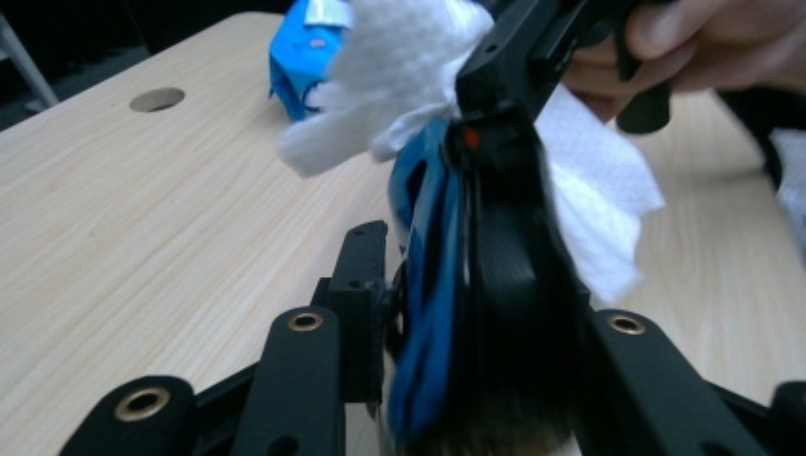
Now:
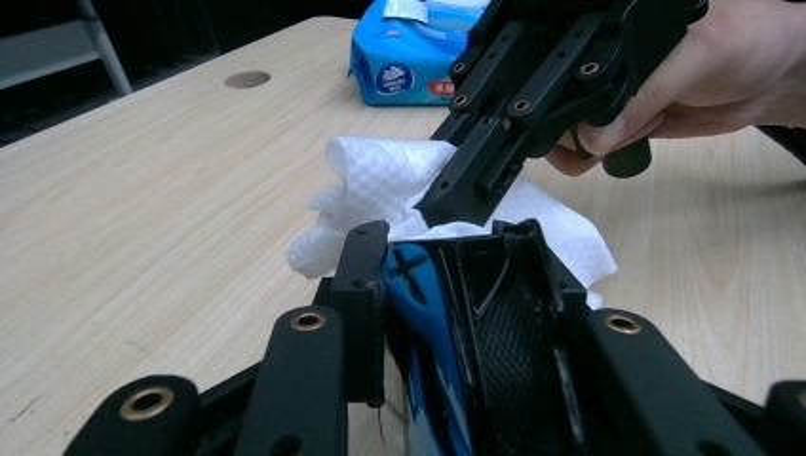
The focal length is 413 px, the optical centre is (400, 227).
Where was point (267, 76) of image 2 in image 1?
[181, 94]
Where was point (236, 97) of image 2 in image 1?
[144, 124]
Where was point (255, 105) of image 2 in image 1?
[167, 133]
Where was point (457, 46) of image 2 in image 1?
hidden
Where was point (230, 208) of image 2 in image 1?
[132, 278]
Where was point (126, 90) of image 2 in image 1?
[45, 92]
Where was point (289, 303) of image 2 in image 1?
hidden
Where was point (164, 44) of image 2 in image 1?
[86, 38]
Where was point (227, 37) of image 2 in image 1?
[153, 30]
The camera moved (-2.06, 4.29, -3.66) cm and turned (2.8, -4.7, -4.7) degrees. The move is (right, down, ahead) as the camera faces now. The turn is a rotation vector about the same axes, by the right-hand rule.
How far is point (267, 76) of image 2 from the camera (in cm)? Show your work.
Match in image 1: (181, 94)
Lens distortion: small
Corrected for the turn = (181, 94) rotated by (-2.8, 4.7, 4.7) degrees = (236, 105)
Shift in x = 236 - 267 = -31 px
Pixels from centre = 236 - 400 = -164 px
Depth = (focal length × move right - pixels from centre × move ahead) / shift = (413 × (-2.06) - (-164) × (-3.66)) / (-31) = (-850.78 - 600.24) / (-31) = -1451.02 / (-31) = 46.8 cm
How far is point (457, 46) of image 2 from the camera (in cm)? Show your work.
Match in image 1: hidden, so can't triangulate
Estimated depth ≈ 37.2 cm
